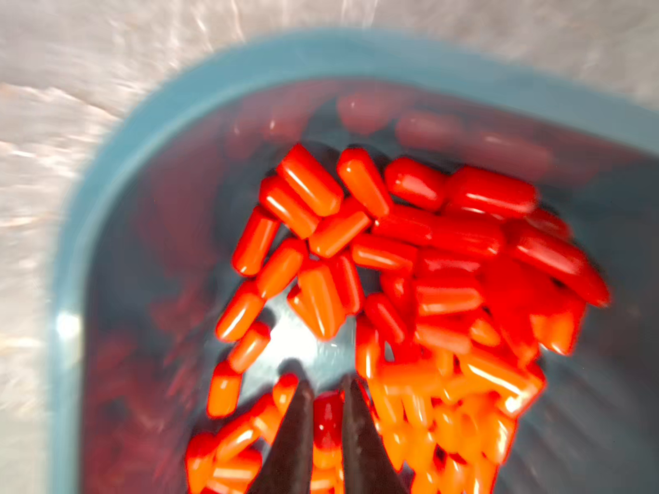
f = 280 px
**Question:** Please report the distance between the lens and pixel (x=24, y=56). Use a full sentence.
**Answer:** The z-distance from the camera to pixel (x=24, y=56) is 90mm.

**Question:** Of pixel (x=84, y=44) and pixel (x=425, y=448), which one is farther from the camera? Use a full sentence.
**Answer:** Of pixel (x=425, y=448) and pixel (x=84, y=44), the camera is farther from pixel (x=425, y=448).

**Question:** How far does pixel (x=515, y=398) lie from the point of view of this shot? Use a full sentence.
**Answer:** The estimated depth of pixel (x=515, y=398) from the camera is 118mm.

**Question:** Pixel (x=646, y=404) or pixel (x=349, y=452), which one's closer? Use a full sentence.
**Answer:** Of pixel (x=349, y=452) and pixel (x=646, y=404), the shallower in depth is pixel (x=349, y=452).

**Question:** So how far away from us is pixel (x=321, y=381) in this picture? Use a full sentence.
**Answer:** Pixel (x=321, y=381) sits 126mm from the camera.

